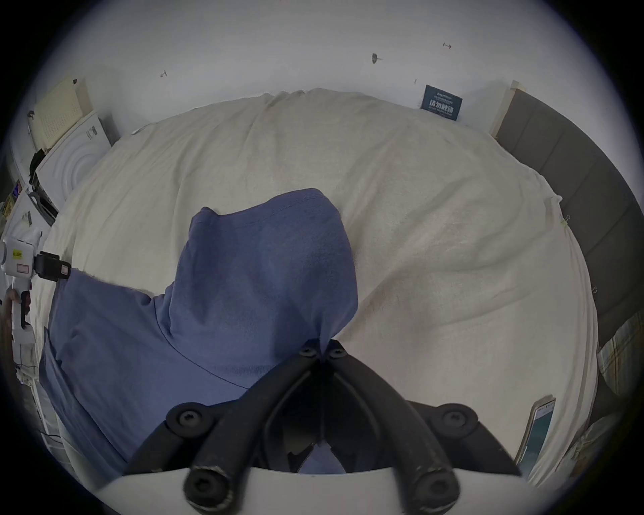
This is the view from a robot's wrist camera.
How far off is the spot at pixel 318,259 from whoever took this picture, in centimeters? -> 14.3
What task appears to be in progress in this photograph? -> Handling or folding a garment
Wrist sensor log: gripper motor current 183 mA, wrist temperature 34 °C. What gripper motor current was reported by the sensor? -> 183 mA
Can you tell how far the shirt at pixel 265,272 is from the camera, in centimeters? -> 14.7
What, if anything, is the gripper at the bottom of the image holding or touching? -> Its tips appear to be gripping the edge of the blue fabric.
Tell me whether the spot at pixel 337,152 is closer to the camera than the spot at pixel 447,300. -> No.
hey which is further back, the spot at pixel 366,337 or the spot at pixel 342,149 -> spot at pixel 342,149
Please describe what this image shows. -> A wide-angle view from a gripper shows a blue garment lying on a bed with a cream-coloured sheet, with a grey headboard to the right, a second gripper at the left and a white wall behind.
